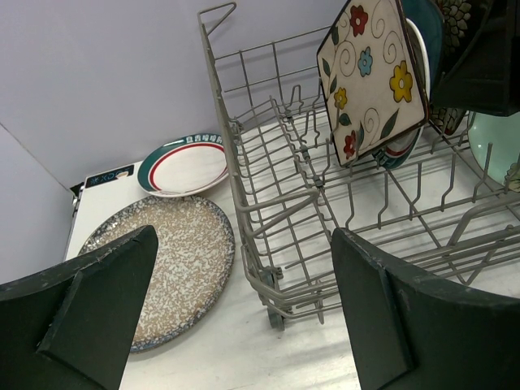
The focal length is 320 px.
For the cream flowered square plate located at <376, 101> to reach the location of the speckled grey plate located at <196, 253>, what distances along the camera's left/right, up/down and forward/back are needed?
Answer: 251 millimetres left / 214 millimetres down / 85 millimetres forward.
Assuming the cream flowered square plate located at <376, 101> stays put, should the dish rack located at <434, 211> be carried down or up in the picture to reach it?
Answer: Up.
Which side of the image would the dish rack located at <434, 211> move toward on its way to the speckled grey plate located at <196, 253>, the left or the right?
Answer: Left.
